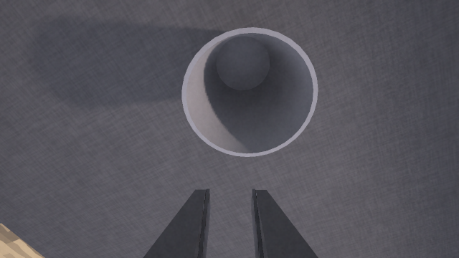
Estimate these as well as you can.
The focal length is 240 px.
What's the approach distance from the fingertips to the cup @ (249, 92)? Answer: 18.2 centimeters
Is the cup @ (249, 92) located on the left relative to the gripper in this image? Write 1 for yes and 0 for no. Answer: 0
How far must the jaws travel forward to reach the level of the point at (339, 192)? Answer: 18.8 centimeters
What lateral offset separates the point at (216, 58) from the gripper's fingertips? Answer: left: 1.5 centimeters
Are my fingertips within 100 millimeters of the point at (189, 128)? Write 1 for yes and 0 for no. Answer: 0
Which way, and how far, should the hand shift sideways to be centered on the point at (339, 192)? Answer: right: 15.3 centimeters
